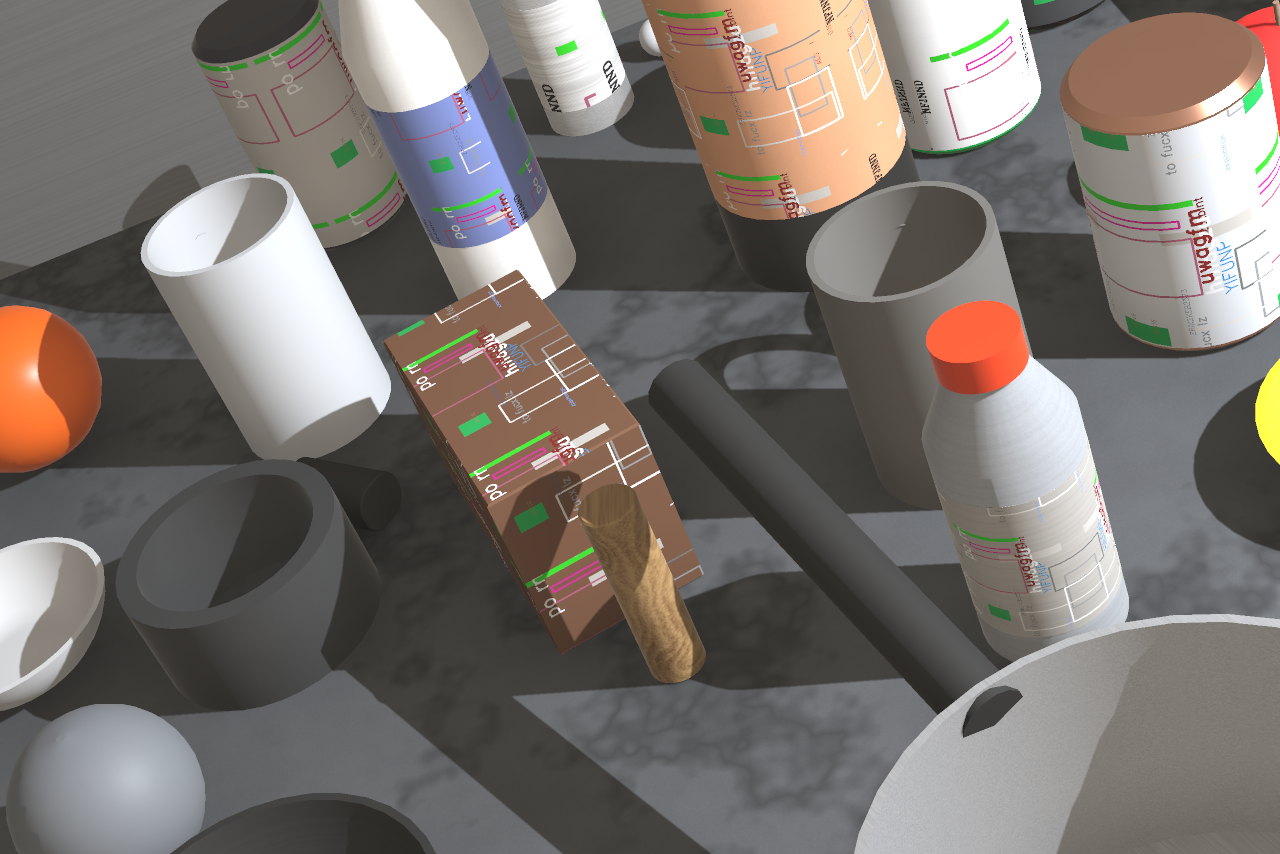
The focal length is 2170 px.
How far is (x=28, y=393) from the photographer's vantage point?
987mm

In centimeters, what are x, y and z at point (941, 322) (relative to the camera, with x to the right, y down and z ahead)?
(9.5, -3.3, 68.8)

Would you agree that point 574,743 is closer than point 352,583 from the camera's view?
Yes

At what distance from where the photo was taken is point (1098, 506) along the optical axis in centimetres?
71.2

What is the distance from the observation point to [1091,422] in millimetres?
823

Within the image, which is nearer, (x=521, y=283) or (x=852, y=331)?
(x=852, y=331)

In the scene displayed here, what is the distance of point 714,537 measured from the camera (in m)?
0.843

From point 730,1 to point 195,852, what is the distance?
1.246 feet

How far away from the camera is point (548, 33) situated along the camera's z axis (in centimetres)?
106.6

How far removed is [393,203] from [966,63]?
0.307 meters

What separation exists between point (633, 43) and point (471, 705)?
46.6 centimetres

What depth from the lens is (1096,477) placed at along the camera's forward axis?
71.2cm

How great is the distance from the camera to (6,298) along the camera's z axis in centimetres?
117.1

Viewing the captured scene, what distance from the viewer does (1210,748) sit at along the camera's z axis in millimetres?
639

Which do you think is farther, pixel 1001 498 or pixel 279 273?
pixel 279 273

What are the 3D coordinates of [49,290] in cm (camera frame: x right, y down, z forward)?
(-31.6, -7.3, 116.2)

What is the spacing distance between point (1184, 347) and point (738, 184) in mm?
201
